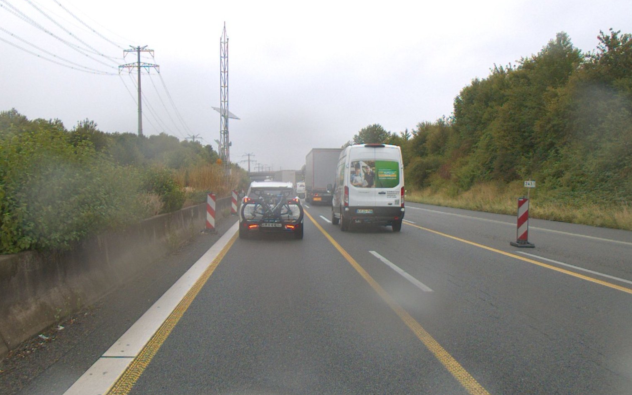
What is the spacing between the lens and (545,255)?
49.2ft

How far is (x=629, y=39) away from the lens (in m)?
40.6

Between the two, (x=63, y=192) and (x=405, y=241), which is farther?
(x=405, y=241)

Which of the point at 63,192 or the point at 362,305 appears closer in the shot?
the point at 63,192

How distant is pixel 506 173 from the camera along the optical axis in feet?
182

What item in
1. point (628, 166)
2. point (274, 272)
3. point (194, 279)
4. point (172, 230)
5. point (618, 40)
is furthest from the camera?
point (618, 40)

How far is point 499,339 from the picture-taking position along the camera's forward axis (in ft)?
22.4

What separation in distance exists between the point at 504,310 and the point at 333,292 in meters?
2.39

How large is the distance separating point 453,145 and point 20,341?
252 feet

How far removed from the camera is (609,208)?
25.9 m

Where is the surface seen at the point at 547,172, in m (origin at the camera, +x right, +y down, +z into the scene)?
(14.61, -1.50, 43.14)

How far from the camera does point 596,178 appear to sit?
35401 millimetres

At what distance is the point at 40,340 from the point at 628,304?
7.21 m

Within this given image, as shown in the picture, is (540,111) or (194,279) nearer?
(194,279)

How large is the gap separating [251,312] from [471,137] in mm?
65989

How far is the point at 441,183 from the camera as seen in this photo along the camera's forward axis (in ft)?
230

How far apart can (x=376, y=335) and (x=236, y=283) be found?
13.1 feet

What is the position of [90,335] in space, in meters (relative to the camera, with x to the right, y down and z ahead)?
(-2.26, 1.32, 6.70)

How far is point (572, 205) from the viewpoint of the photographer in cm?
3276

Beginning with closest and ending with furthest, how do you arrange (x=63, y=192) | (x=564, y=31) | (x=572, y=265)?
(x=63, y=192), (x=572, y=265), (x=564, y=31)

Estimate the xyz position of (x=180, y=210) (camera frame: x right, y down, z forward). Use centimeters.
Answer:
(-354, 32, 1749)

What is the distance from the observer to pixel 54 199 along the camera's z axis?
7.14 m

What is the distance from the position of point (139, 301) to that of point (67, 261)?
116 centimetres
